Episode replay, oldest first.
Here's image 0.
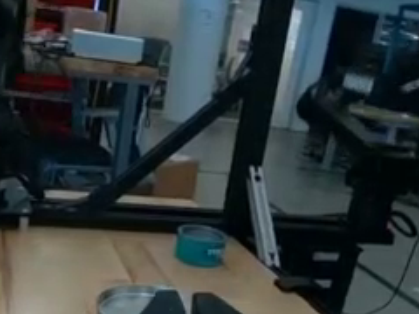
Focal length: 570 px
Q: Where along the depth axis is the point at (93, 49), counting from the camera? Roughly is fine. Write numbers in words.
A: two hundred sixty-three centimetres
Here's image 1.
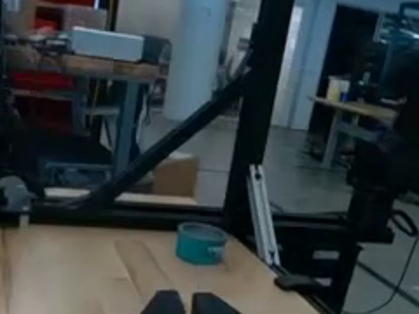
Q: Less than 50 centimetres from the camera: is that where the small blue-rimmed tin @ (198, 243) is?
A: no
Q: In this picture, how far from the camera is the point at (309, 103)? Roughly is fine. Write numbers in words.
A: five hundred five centimetres
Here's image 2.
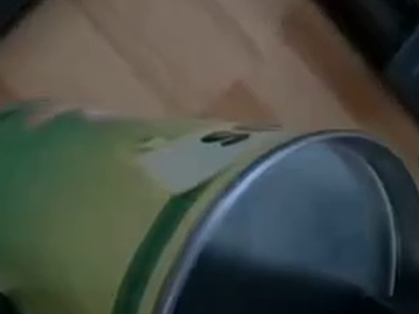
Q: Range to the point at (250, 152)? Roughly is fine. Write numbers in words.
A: nine centimetres
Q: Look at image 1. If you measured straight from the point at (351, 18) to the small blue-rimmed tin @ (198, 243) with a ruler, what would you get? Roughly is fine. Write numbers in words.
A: four hundred seventy centimetres
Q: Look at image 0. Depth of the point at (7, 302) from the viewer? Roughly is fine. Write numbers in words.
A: fifty centimetres
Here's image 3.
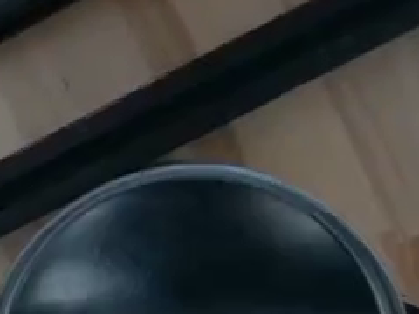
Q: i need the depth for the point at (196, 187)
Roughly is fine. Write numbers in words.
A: nine centimetres
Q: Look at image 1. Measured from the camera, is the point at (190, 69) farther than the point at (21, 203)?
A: yes
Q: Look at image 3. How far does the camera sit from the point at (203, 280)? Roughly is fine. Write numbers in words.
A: nine centimetres
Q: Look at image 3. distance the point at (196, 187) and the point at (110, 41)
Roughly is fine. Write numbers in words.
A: eleven centimetres
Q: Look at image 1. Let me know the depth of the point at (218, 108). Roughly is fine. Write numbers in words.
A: eighty-one centimetres
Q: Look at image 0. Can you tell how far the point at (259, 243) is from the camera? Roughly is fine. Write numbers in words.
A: seventy-nine centimetres
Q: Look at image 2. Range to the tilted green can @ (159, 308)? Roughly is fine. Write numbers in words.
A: seven centimetres
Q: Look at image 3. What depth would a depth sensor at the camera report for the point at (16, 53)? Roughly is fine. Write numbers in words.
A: eighteen centimetres
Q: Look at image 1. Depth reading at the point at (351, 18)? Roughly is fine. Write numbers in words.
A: five hundred eight centimetres
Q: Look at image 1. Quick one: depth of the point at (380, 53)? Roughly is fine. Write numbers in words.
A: five hundred centimetres
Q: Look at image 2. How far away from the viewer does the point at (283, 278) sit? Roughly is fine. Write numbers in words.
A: nine centimetres
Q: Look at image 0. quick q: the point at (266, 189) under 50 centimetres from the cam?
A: no
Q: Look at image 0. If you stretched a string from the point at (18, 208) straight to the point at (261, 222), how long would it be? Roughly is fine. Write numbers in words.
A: thirty-three centimetres
